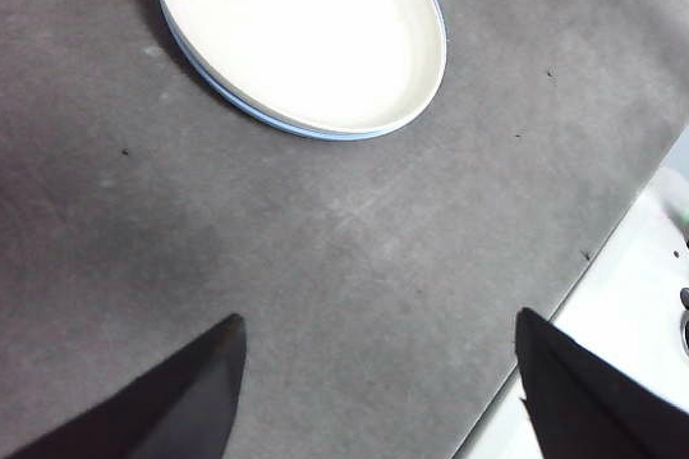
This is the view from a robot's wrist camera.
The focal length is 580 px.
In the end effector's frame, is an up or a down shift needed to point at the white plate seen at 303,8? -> Up.
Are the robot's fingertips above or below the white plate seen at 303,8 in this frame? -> Below.
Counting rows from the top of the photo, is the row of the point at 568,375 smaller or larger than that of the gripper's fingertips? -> Larger.
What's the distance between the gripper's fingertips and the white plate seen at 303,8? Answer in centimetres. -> 33 centimetres.
